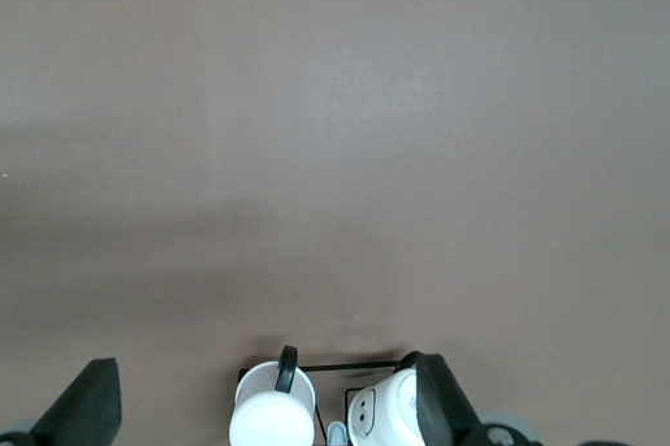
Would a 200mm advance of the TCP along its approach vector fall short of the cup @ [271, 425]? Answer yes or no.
Yes.
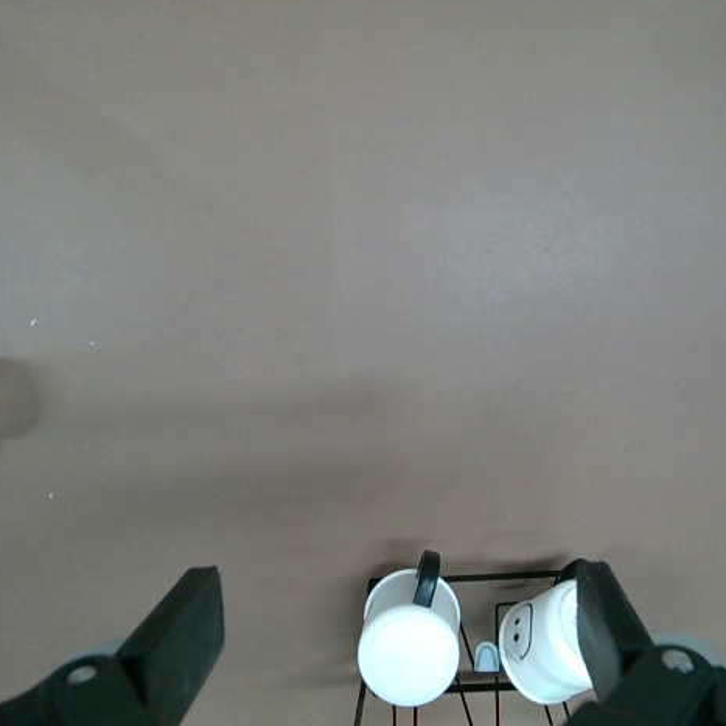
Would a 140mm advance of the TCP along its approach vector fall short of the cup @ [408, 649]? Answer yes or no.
Yes.
